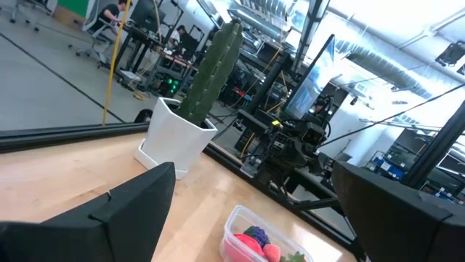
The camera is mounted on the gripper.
the pink fruit at (272, 250) side relative to gripper (left/right): Right
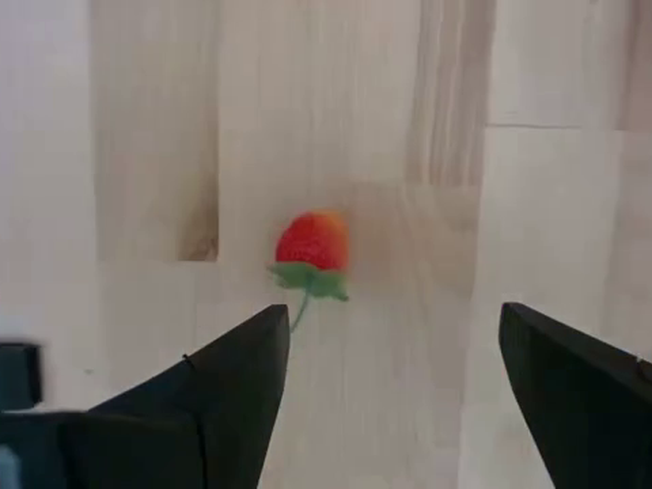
the green stem at (304, 300) side relative to gripper (left/right): Left
